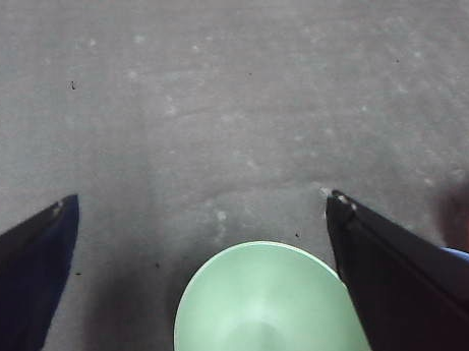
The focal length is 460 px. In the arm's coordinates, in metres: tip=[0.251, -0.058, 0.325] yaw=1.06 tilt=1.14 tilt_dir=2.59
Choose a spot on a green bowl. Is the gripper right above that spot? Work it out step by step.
Green bowl: at (262, 301)
Going straight down, the gripper lands: below the image
Offset right in the image: about 0.079 m
Offset up in the image: about 0.099 m
Image right, in the arm's axes = (cos(yaw), sin(yaw)) = (cos(1.06), sin(1.06)) = (0.489, 0.872)
Image up, in the arm's axes = (-sin(yaw), cos(yaw)) = (-0.872, 0.489)
Move = offset right * image right + offset up * image up = 0.079 * (0.489, 0.872) + 0.099 * (-0.872, 0.489) = (-0.048, 0.117) m
Target = tip + move = (0.251, -0.058) + (-0.048, 0.117) = (0.203, 0.059) m
Distance to move = sqrt((-0.048)^2 + 0.117^2) = 0.126 m
Lined up (within 0.02 m)? 0.126 >= 0.02, so no
